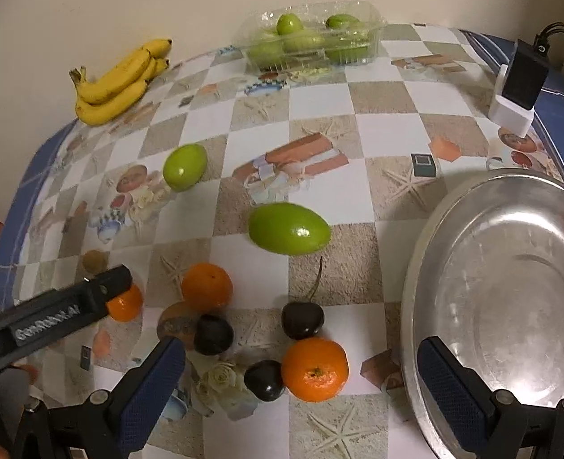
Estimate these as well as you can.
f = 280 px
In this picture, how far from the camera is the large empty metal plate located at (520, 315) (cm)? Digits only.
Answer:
13.7
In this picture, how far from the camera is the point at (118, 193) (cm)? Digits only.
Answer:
29.6
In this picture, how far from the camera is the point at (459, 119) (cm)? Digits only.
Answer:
22.5
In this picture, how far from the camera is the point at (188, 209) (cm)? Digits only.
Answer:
25.1
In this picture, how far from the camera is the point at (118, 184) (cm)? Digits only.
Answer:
30.5
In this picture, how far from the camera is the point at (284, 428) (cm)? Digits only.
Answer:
14.9
